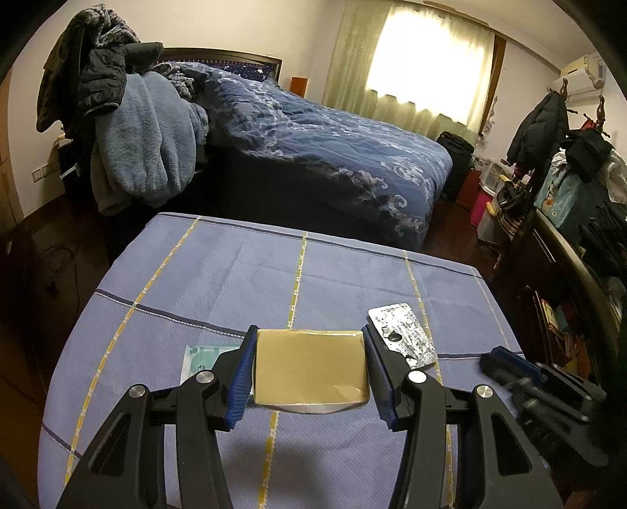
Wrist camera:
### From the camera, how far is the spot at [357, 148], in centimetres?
56.5 cm or so.

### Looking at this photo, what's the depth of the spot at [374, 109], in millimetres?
2490 mm or so.

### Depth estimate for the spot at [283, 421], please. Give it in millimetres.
It's roughly 153 mm from the lens.

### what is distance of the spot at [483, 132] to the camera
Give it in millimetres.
Somewhere near 1909 mm.

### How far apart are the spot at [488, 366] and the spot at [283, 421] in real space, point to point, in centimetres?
I get 24.5 cm.

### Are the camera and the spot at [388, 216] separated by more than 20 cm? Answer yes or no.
yes

